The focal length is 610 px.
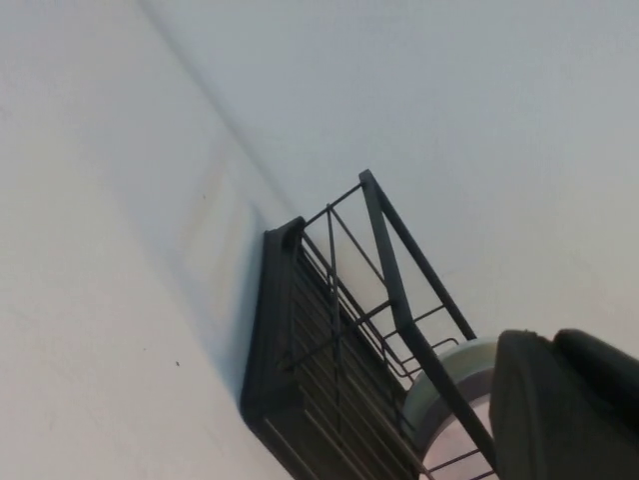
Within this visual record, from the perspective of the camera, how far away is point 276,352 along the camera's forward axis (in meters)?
0.433

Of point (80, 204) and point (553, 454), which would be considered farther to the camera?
point (80, 204)

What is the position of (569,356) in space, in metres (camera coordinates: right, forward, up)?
(0.043, 0.106, -0.019)

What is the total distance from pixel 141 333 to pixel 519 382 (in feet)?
0.934

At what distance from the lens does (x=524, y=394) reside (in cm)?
9.6

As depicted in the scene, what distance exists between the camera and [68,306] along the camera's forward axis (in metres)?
0.310

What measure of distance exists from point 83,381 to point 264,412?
13.4 cm

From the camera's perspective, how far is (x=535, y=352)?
4.17 inches

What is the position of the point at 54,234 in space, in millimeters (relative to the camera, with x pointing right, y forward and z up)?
(-145, 331, 6)

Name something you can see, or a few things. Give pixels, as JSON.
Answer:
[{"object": "rack", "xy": [301, 341]}, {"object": "plate", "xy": [458, 444]}]

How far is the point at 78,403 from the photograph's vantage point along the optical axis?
280 millimetres

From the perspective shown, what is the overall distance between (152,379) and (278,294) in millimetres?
184

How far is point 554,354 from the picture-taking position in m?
0.106

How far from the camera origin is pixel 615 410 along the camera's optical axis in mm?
89

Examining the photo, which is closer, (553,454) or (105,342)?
(553,454)

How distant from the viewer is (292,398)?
1.282ft

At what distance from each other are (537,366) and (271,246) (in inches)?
19.75

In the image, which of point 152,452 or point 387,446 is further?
point 387,446
